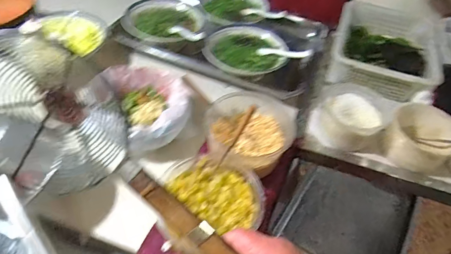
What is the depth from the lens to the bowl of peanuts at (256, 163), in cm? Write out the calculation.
Edge pixels: (206, 111), (290, 146)
True span parallel to the image plane ≈ 16.7 cm
Apparent span = √((290 - 206)² + (146 - 111)²) = 91 px
Focal length ≈ 330 px
Depth = focal length · true span / apparent span = 330 · 16.7 / 91 = 60.6 cm
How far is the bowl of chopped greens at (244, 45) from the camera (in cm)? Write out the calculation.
Edge pixels: (202, 49), (288, 49)
True span parallel to the image plane ≈ 20.1 cm
Apparent span = 288 - 202 = 86 px
Depth = focal length · true span / apparent span = 330 · 20.1 / 86 = 77.1 cm
